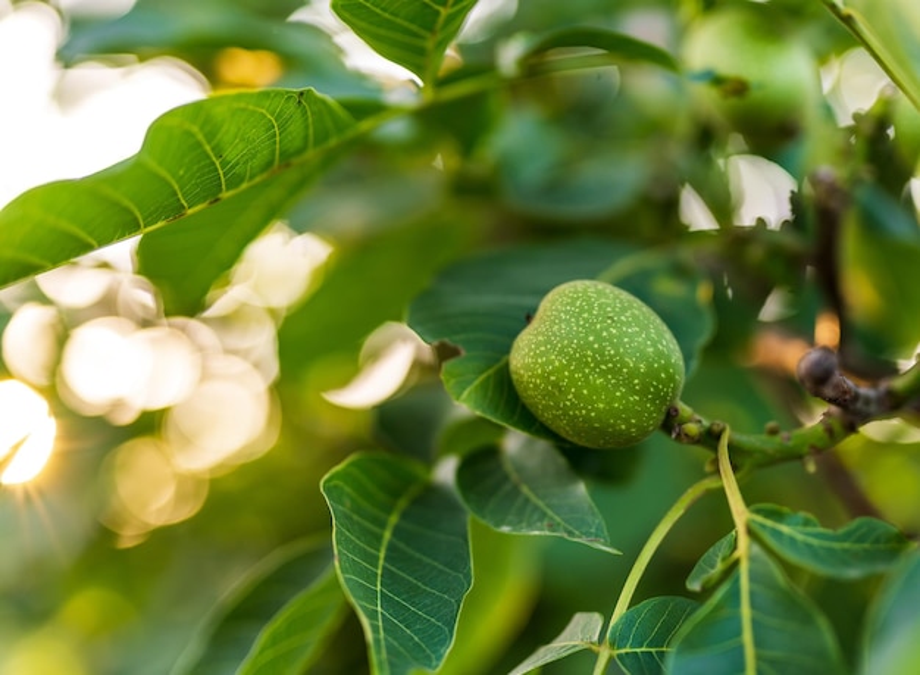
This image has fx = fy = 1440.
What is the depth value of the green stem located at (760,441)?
~38.5 cm.
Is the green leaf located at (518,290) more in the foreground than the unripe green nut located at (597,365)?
No.
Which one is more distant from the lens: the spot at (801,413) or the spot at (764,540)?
The spot at (801,413).
